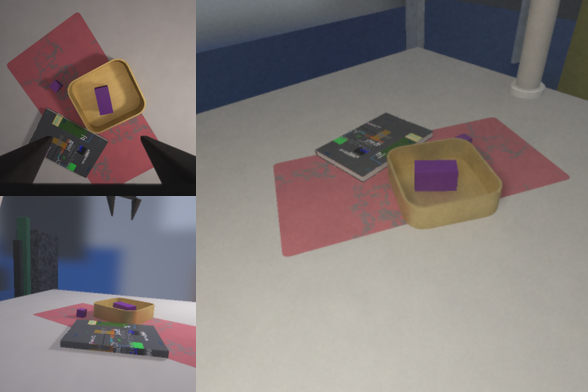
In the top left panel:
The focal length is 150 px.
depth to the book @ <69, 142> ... 45.6 centimetres
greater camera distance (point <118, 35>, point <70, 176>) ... point <70, 176>
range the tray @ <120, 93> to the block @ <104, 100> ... 6.6 centimetres
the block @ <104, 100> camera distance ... 40.0 centimetres
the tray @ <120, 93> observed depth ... 43.8 centimetres
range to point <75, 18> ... 40.5 centimetres
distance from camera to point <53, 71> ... 43.1 centimetres
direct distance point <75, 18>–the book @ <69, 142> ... 36.5 centimetres
